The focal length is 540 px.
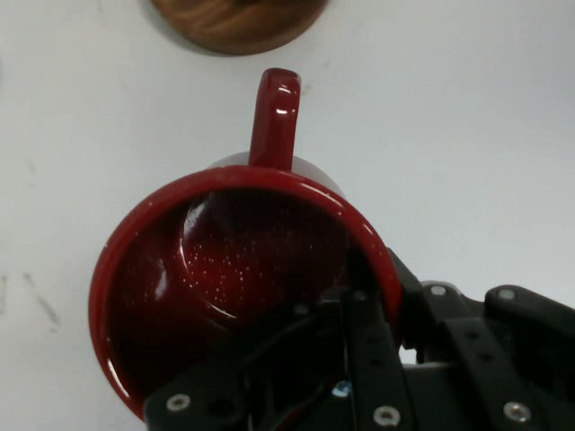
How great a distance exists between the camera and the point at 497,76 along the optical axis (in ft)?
1.242

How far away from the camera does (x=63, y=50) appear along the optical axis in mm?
396

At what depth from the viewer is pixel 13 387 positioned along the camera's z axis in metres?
0.335

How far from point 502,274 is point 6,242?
0.319 m

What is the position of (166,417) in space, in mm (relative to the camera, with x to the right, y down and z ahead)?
(-23, 38, 104)

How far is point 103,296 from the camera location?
0.535ft

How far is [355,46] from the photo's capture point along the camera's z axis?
390 millimetres

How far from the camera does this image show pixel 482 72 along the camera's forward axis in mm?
380

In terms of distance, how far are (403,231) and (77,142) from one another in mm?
229

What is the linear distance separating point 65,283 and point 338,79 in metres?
0.228

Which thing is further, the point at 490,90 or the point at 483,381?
the point at 490,90

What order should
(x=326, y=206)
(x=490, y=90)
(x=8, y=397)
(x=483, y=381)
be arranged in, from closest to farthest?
(x=483, y=381) < (x=326, y=206) < (x=8, y=397) < (x=490, y=90)

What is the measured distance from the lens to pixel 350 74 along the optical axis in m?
0.384

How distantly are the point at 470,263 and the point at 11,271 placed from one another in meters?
0.293

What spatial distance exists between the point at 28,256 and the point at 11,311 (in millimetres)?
36

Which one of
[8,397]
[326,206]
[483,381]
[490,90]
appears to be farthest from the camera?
[490,90]

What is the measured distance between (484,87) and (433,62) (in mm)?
39

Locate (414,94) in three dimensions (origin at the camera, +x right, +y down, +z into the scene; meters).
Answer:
(0.087, -0.083, 0.377)

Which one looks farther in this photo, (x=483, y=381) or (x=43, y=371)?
(x=43, y=371)

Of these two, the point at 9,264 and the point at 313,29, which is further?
the point at 313,29

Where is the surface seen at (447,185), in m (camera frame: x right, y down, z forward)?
(0.105, -0.019, 0.359)

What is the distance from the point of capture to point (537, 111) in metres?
0.371

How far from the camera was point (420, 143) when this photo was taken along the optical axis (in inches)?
14.47
